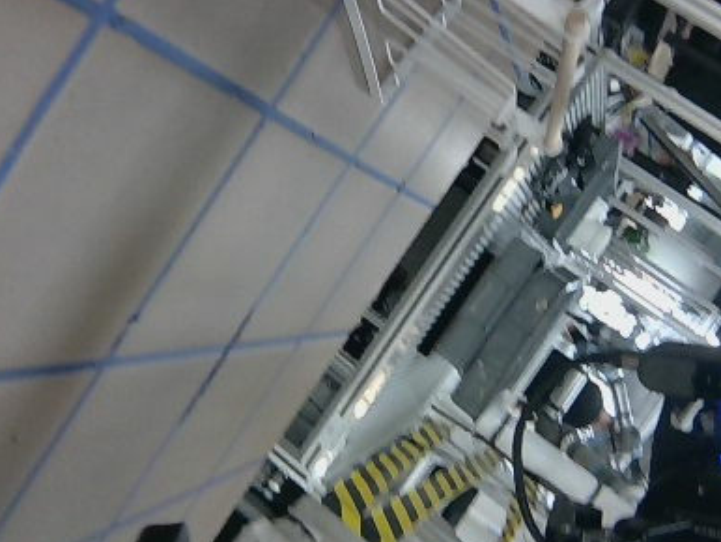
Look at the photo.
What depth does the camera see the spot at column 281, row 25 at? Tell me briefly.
Estimated at 0.613 m.
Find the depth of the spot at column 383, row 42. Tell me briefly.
Close to 0.786 m.
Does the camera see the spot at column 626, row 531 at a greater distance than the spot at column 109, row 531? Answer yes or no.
No.
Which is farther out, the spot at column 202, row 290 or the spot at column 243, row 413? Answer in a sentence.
The spot at column 243, row 413 lies farther out.
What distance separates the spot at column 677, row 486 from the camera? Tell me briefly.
Maybe 0.423 m.
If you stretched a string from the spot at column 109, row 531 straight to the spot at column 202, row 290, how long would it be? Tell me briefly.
Just about 0.371 m.
